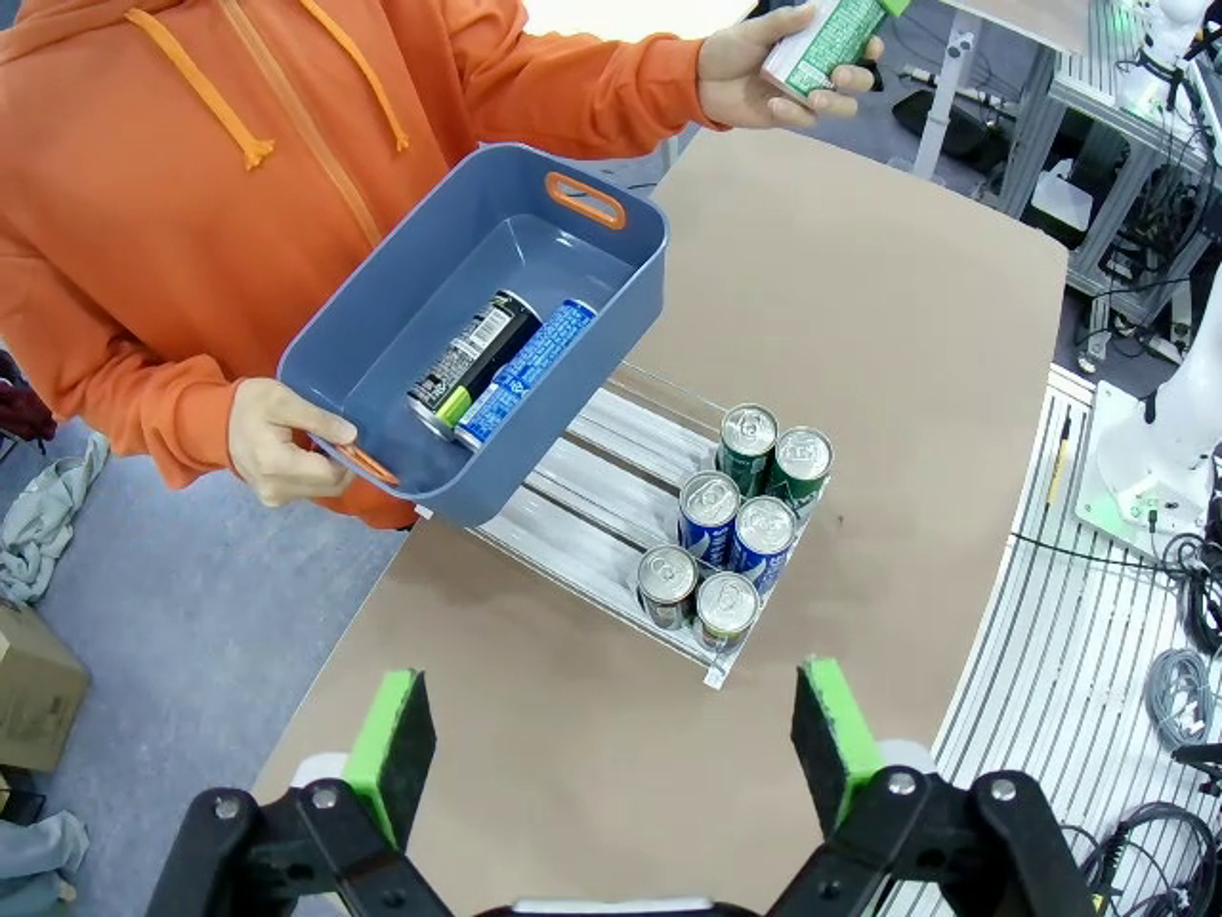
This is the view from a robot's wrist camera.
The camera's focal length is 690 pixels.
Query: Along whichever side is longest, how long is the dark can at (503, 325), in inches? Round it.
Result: Around 5 inches
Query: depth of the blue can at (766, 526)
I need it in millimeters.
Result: Around 561 millimeters
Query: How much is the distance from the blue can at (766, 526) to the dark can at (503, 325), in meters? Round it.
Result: Around 0.27 meters
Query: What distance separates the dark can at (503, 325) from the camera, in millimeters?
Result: Around 498 millimeters
